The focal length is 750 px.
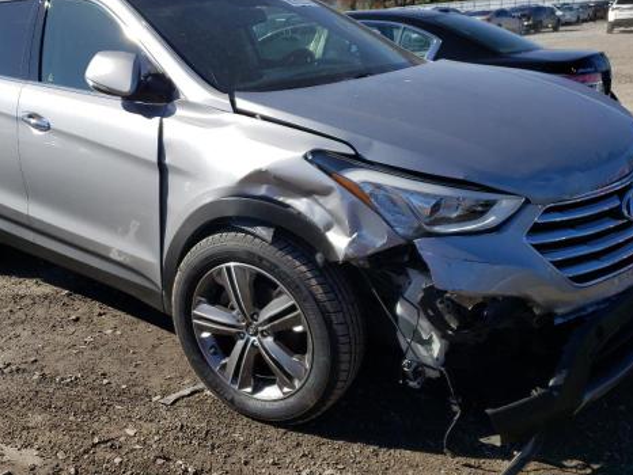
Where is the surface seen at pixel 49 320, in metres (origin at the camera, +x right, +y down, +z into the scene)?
(-1.52, 0.48, 4.25)

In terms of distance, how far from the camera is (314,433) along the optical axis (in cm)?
312

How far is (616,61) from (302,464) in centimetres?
1976

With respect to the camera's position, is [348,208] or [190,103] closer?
[348,208]

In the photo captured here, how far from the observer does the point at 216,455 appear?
2977 millimetres

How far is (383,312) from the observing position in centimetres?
276

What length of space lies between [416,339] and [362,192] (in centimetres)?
55

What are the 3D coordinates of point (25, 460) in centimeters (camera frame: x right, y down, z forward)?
(-115, 88, 295)

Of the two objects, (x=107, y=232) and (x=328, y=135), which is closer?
(x=328, y=135)

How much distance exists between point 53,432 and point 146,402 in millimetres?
416

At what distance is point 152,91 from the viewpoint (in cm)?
320

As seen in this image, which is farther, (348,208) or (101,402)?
(101,402)

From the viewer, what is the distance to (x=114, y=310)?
14.3ft

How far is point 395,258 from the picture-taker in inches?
102

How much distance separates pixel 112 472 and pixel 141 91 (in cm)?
156

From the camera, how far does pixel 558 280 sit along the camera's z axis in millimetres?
2559

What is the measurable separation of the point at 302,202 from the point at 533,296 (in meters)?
0.85

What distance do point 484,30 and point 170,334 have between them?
4.36 meters

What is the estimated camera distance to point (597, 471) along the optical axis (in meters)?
2.83

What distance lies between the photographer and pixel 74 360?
378cm

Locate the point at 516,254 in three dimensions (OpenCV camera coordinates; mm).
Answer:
(654, 54, 2517)
